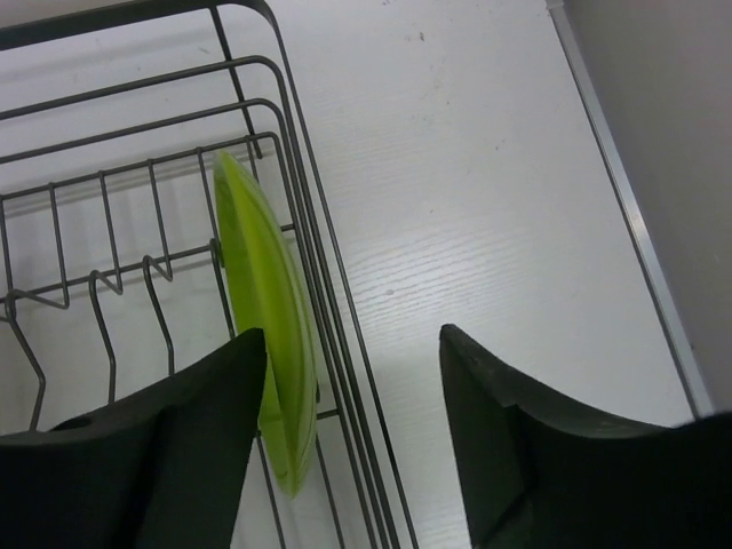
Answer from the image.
viewer distance to the point at (468, 138) = 0.299 m.
distance from camera to the point at (370, 154) = 0.296 m.
3D dist the point at (245, 149) to the point at (370, 154) = 0.081 m.
camera range to the point at (701, 264) = 0.293 m.
